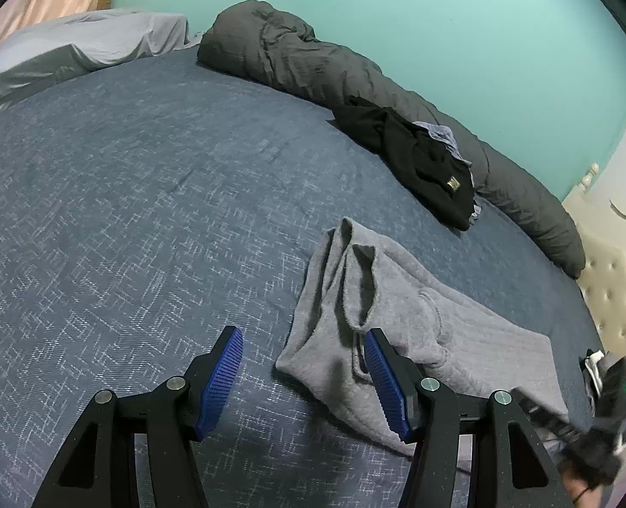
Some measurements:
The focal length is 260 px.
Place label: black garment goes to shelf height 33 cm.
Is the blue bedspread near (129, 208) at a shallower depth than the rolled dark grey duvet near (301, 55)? yes
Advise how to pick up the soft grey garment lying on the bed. Pinch a raised fold and lift gently.
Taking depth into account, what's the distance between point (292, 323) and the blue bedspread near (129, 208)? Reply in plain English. My estimate is 7.2 inches.
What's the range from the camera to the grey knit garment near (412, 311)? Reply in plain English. I'd estimate 7.3 inches.
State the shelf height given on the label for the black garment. The label gives a shelf height of 33 cm.
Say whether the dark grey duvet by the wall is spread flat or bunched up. It is bunched up into a long roll.
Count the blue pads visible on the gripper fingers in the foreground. Two blue pads.
